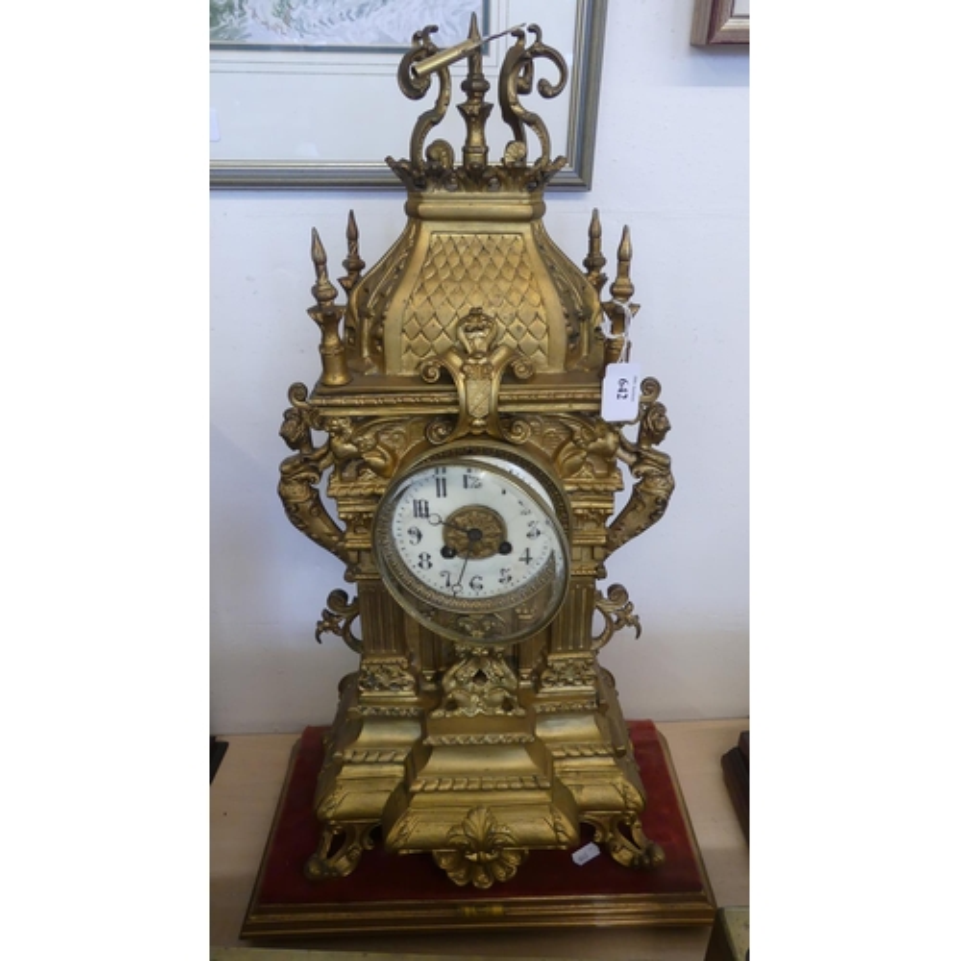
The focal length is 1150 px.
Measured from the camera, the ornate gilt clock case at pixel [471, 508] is 74.4 centimeters away.
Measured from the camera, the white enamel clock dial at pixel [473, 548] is 75.2 centimeters away.
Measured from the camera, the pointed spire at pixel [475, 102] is 73.4 centimeters away.
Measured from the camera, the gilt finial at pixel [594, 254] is 78.1 centimeters away.
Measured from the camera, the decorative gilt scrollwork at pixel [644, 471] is 78.7 centimeters away.
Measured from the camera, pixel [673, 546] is 103.1 centimeters away.
